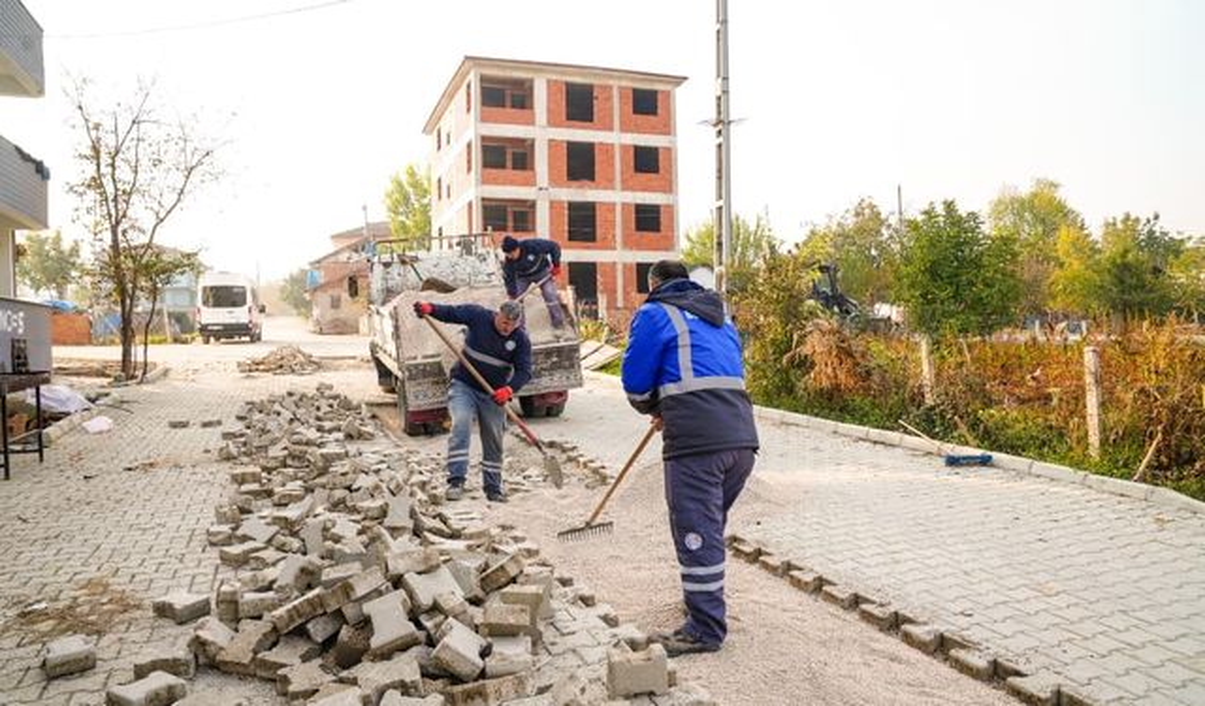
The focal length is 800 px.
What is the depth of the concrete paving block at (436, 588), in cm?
373.1
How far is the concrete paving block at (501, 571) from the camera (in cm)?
404.7
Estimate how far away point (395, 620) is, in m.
3.432
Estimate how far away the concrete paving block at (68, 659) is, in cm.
343.9
